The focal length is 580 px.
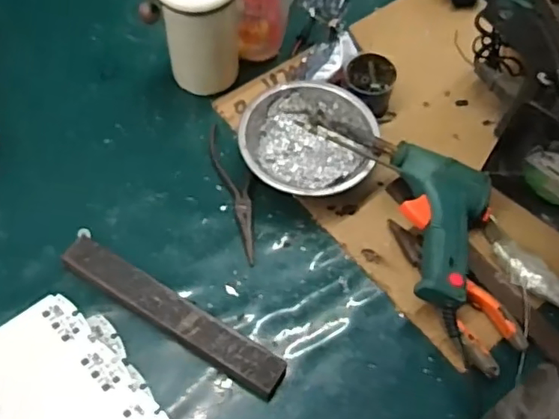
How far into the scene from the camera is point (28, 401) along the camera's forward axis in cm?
39.0

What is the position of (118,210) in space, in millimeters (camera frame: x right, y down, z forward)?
(-149, 1, 532)

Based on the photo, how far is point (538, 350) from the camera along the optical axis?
1.556 feet

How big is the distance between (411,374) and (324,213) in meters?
0.167

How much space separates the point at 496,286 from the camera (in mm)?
503

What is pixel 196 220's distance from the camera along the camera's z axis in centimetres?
52.9

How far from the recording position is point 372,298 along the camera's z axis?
1.636 feet

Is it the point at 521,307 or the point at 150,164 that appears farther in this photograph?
the point at 150,164

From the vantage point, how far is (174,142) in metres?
0.577

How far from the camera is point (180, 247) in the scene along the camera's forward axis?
0.513m

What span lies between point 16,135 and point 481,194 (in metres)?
0.439

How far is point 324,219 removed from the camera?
539 mm

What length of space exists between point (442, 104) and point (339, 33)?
0.434ft

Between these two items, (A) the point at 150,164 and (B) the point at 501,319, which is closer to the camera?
(B) the point at 501,319

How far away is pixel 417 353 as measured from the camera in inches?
18.60

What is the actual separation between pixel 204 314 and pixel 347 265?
0.446 feet

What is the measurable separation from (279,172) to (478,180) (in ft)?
0.592

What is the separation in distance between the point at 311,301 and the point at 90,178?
23.9 cm

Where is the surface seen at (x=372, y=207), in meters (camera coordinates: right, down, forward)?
(0.088, -0.001, 0.544)

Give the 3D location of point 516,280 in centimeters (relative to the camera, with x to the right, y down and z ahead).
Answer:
(20.5, 6.2, 49.6)

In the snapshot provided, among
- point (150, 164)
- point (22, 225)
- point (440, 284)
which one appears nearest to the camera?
point (440, 284)

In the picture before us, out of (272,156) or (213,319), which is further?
(272,156)

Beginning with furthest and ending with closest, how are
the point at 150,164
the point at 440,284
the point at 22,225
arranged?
the point at 150,164, the point at 22,225, the point at 440,284
